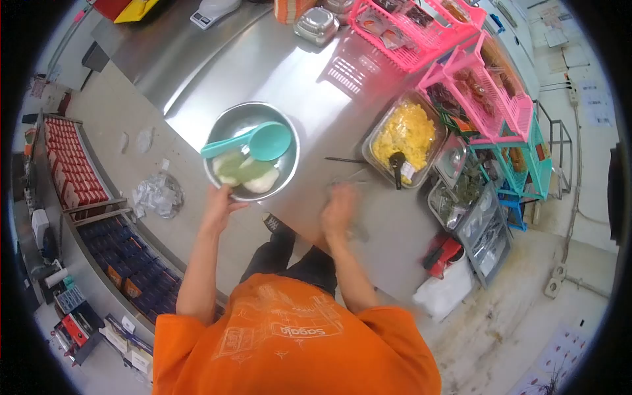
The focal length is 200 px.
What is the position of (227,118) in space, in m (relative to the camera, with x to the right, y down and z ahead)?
(-0.205, -0.173, 0.400)

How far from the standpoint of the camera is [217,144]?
0.385m

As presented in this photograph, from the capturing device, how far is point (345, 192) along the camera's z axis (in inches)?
21.41

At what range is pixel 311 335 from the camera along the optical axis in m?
0.260

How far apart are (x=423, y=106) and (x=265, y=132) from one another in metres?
0.508

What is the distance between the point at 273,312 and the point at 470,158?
0.771 meters

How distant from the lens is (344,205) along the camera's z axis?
0.539 metres

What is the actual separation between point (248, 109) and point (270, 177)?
0.571ft

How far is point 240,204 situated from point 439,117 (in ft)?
2.128

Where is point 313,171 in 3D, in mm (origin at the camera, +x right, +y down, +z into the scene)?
(-41, -180, 1513)

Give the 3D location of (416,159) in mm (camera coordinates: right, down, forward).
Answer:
(300, -111, 560)

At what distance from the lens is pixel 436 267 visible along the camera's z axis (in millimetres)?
628

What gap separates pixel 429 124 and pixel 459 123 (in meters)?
0.113

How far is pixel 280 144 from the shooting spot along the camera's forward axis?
17.33 inches

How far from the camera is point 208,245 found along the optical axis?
33.9 cm

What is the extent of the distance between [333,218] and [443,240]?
1.587ft

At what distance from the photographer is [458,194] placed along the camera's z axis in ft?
2.013

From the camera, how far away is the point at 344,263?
472mm
